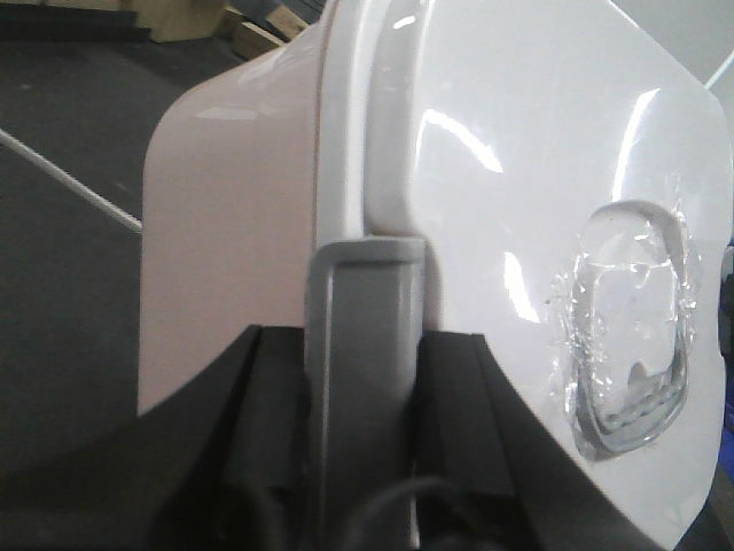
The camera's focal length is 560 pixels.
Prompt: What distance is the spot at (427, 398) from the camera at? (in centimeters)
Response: 9.3 centimeters.

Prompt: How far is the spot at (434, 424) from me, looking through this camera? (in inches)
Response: 3.3 inches.

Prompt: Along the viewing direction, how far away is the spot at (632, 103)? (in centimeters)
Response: 20.1 centimeters.

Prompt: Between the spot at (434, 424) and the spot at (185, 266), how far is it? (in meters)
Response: 0.140 meters.

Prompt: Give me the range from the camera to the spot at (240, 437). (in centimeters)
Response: 8.3 centimeters.

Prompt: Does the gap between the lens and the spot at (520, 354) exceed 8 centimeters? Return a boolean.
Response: True

